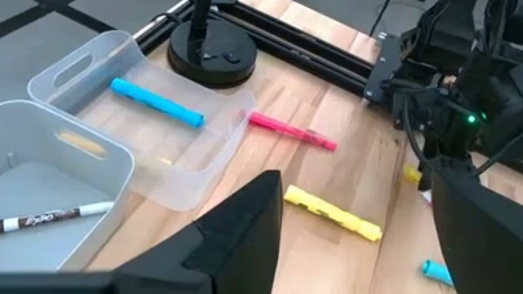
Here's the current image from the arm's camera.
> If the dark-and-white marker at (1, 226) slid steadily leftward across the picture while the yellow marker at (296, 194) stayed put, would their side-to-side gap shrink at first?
no
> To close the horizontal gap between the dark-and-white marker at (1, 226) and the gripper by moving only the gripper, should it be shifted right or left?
left
